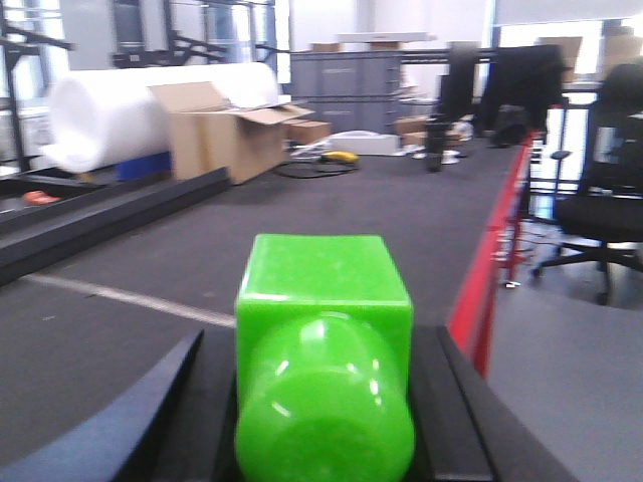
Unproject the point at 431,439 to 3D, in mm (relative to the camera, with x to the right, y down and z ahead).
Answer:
(20, 37, 83)

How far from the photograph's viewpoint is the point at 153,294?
2.837 feet

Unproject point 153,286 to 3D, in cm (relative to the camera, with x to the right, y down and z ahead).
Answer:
(-28.0, 12.1, 88.6)

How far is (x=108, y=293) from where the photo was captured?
866mm

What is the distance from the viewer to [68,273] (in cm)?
90.7

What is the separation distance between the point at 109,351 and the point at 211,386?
716mm

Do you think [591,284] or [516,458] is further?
[591,284]

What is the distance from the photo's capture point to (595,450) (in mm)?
2224

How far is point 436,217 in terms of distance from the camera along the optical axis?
1.164 m

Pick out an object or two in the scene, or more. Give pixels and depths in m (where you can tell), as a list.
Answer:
- conveyor (332, 210)
- open cardboard box (217, 131): 1.213 m
- glossy green block (325, 301): 0.093 m
- office chair (604, 191)

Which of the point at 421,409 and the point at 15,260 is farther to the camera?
the point at 15,260

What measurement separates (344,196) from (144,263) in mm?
476

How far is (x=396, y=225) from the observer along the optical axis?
3.497ft

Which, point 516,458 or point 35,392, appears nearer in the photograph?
point 516,458

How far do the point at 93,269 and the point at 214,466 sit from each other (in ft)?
3.057

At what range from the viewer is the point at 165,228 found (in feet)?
3.461

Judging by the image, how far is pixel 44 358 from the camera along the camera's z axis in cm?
72.1
